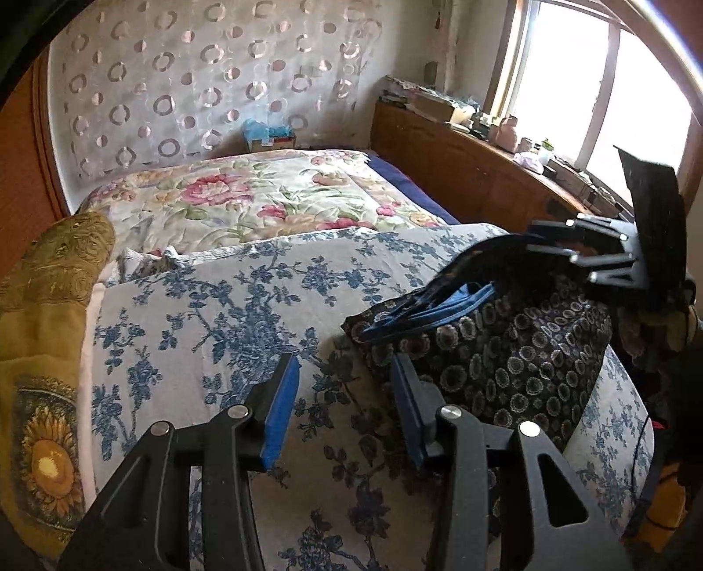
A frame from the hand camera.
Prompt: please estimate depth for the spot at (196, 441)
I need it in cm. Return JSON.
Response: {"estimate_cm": 6.6}

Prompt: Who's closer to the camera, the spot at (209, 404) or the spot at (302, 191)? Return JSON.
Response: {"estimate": "spot at (209, 404)"}

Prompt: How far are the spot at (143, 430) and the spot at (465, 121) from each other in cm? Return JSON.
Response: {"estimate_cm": 188.1}

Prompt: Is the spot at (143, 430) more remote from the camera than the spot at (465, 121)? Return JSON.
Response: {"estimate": false}

